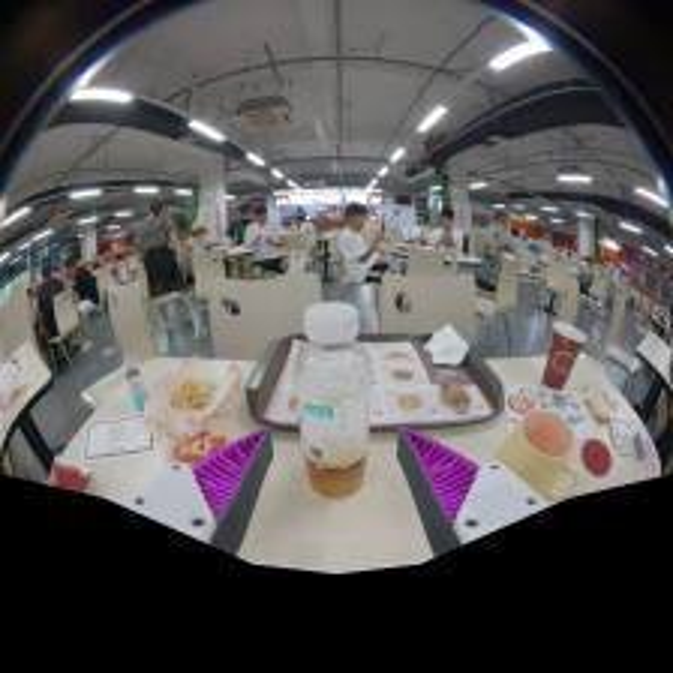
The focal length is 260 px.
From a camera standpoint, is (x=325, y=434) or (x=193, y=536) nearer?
(x=193, y=536)

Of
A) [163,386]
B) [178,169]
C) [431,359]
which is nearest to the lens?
[163,386]

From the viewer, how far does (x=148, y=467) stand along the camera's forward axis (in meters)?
0.254

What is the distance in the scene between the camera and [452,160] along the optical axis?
5402 mm

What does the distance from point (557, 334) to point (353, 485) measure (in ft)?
1.506

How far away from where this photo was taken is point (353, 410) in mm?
202

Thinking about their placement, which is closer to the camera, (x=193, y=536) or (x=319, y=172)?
(x=193, y=536)

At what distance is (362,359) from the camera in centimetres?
20.5

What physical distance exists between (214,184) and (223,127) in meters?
2.417

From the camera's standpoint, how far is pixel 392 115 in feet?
12.845

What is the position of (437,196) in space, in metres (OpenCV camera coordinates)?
(2.812, -3.899, 6.246)

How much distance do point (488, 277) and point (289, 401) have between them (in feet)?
8.514

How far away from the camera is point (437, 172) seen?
5912 mm

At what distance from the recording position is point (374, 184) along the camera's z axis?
22.631 feet

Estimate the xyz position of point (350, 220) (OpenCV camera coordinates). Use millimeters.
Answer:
(131, -1148, 2454)

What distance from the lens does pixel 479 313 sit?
1.765m

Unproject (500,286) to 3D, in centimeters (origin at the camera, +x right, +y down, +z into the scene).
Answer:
(117.6, -35.1, 160.6)

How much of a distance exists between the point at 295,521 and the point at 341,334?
203mm

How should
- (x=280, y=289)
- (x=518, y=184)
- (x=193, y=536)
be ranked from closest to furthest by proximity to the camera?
(x=193, y=536), (x=280, y=289), (x=518, y=184)

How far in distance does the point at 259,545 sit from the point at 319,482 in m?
0.099

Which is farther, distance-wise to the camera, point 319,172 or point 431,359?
point 319,172

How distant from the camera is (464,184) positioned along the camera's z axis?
5670 millimetres

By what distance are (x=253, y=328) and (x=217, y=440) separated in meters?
0.477
